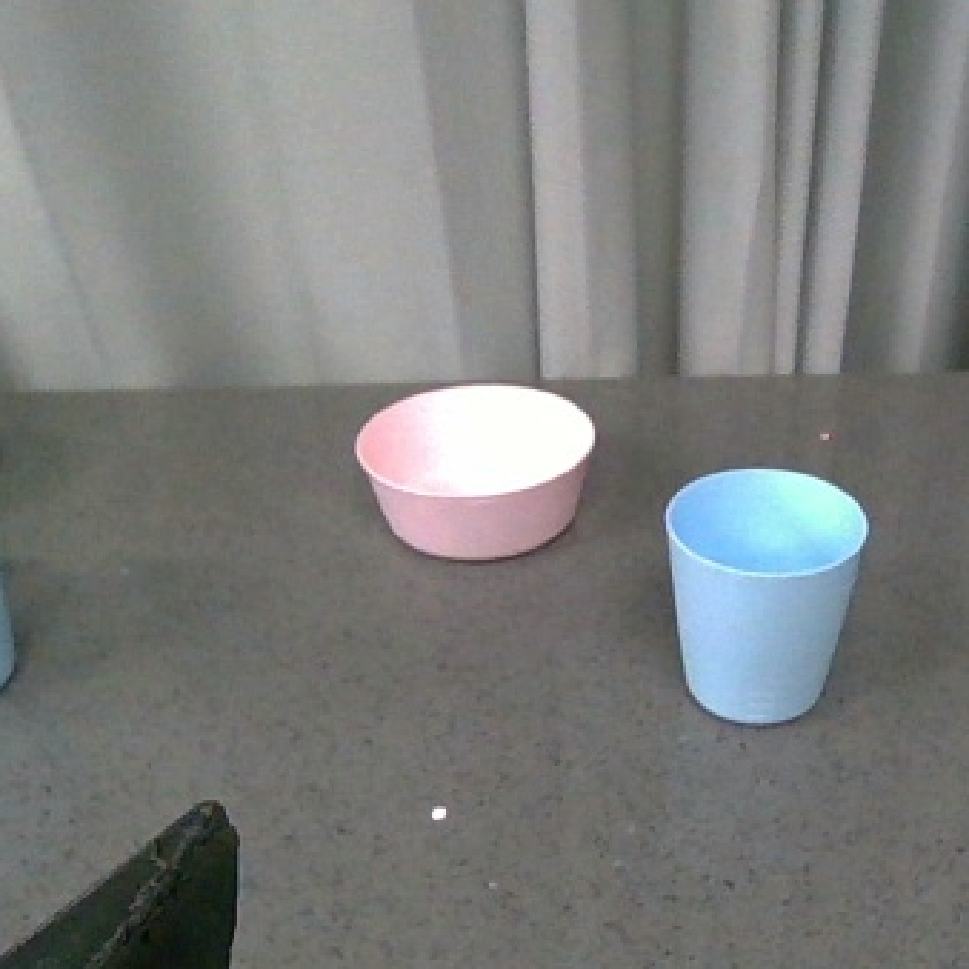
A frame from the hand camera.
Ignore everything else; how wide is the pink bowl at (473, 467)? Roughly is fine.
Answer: It measures about 4 inches.
